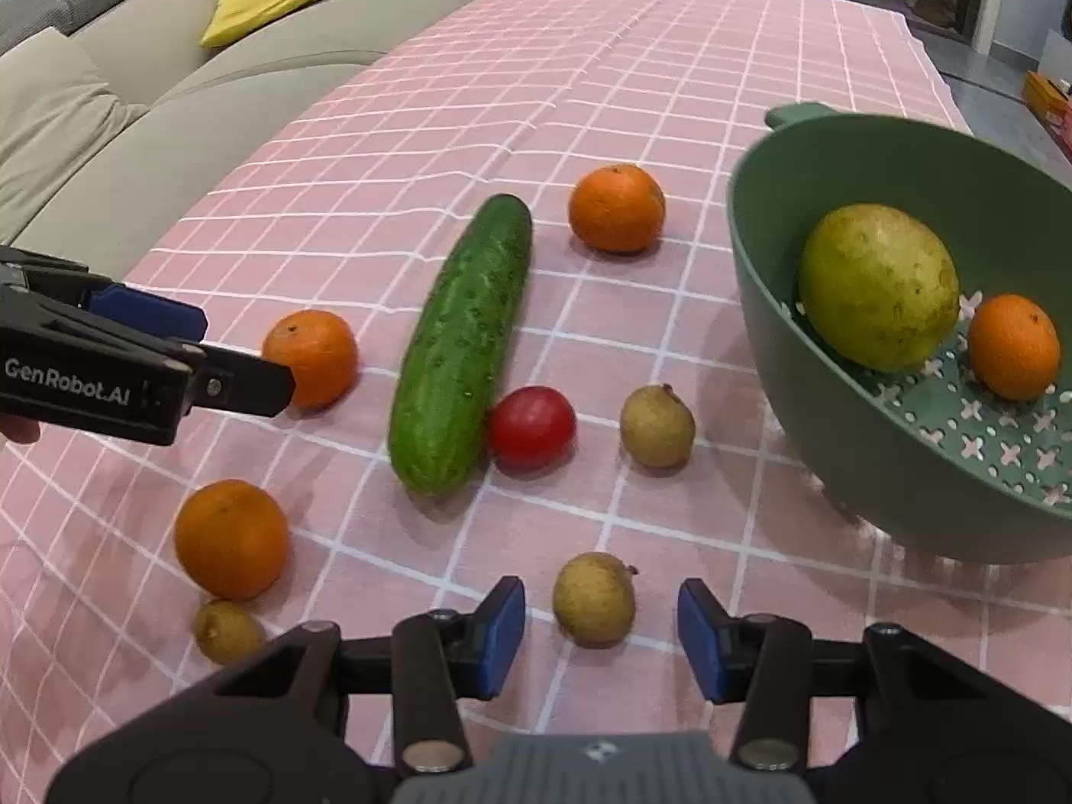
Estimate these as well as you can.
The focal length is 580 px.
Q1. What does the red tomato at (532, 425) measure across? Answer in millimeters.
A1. Approx. 31 millimeters

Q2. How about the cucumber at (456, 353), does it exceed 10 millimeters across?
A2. Yes

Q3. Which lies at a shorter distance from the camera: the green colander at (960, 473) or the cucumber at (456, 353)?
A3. The green colander

